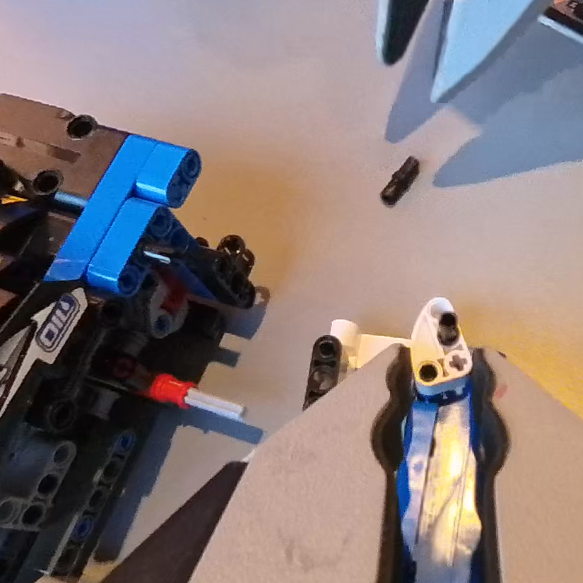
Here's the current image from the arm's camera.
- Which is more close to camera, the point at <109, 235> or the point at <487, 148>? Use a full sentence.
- In the comparison between the point at <109, 235> and the point at <487, 148>, the closer to the camera is the point at <109, 235>.
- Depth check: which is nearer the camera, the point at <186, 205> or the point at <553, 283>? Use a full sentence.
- The nearer to the camera, of the point at <186, 205> and the point at <553, 283>, is the point at <553, 283>.
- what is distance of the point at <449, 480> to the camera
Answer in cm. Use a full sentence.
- The distance between the lens and the point at <449, 480> is 13.2 centimeters.
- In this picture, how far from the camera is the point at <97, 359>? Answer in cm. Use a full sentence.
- The camera is separated from the point at <97, 359> by 15.6 centimeters.
